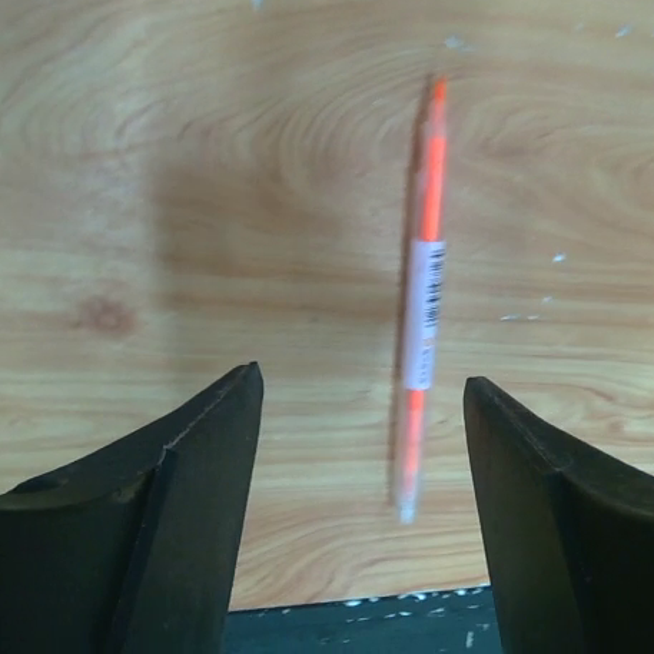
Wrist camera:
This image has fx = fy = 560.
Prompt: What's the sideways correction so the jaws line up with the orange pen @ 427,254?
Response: Right 1.9 centimeters.

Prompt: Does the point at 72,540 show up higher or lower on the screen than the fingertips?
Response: Lower.

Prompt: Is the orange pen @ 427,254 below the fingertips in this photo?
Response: No.

